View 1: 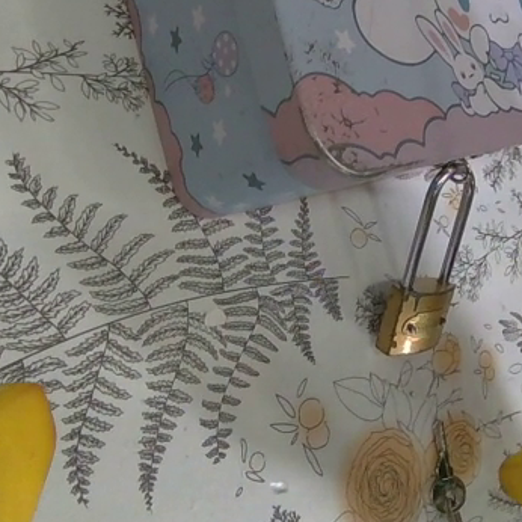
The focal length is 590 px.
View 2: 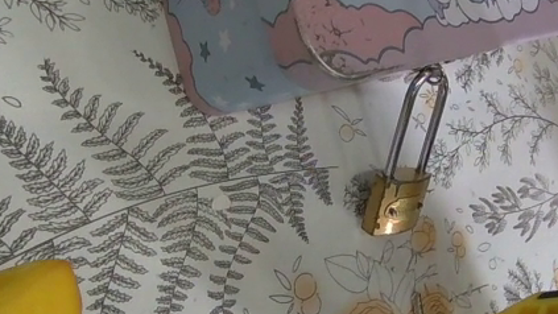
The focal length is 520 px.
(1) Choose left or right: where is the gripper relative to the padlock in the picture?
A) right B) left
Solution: B
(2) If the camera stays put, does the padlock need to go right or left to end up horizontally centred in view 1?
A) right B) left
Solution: B
